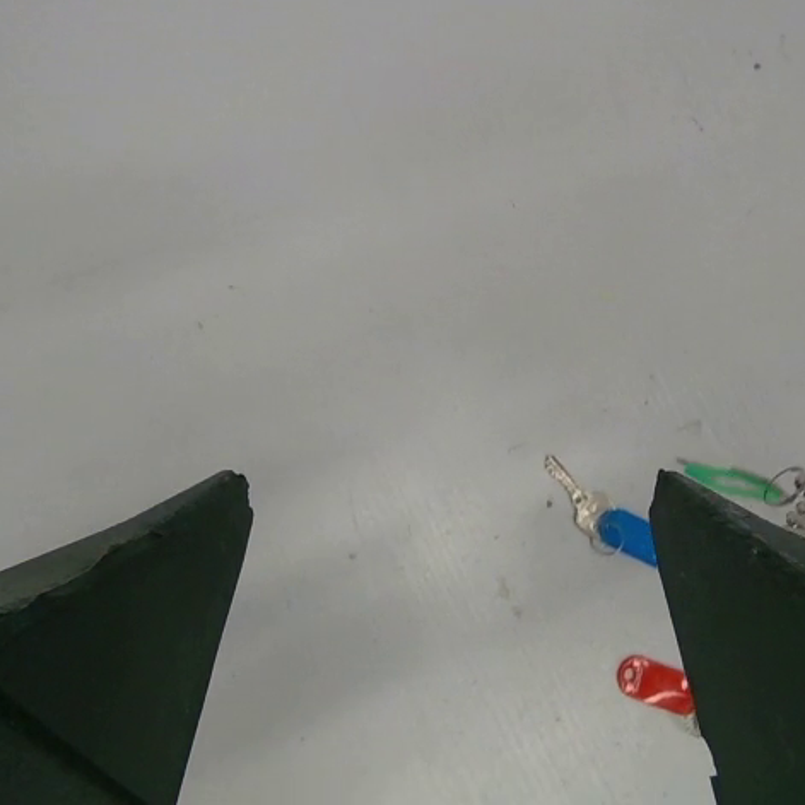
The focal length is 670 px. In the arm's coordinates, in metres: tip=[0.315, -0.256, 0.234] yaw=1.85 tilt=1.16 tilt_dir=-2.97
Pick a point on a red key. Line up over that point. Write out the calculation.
Red key: at (662, 686)
Spot straight below the gripper: (363, 544)
Gap right in the image ≈ 0.164 m
Gap up in the image ≈ -0.073 m
Image right, in the arm's axes = (cos(yaw), sin(yaw)) = (cos(1.85), sin(1.85)) = (-0.276, 0.961)
Image up, in the arm's axes = (-sin(yaw), cos(yaw)) = (-0.961, -0.276)
Move = gap right · image right + gap up · image up = 0.164 · (-0.276, 0.961) + (-0.073) · (-0.961, -0.276) = (0.025, 0.178) m
Target = tip + move = (0.315, -0.256) + (0.025, 0.178) = (0.340, -0.078) m
Distance to move = √(0.025² + 0.178²) = 0.180 m
Lined up to begin with (within 0.02 m)? 0.180 ≥ 0.02, so no
